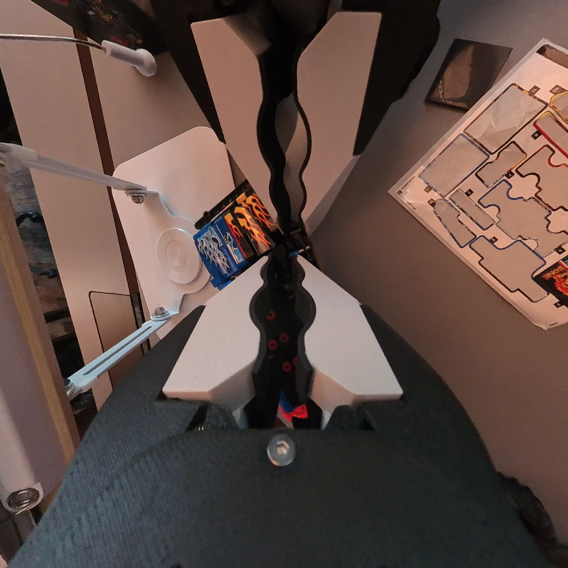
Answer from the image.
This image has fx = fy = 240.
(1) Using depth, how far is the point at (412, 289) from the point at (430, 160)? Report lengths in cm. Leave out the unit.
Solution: 9.4
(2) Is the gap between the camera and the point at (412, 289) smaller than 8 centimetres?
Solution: no
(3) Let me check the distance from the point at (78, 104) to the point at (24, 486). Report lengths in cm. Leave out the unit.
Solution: 36.6
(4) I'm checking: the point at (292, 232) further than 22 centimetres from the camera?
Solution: no
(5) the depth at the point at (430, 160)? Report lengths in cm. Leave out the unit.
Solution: 16.7
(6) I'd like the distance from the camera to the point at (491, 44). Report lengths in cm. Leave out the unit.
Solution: 14.2
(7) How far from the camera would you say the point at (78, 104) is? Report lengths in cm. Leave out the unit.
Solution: 27.8
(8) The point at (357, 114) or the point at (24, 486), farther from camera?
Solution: point at (24, 486)
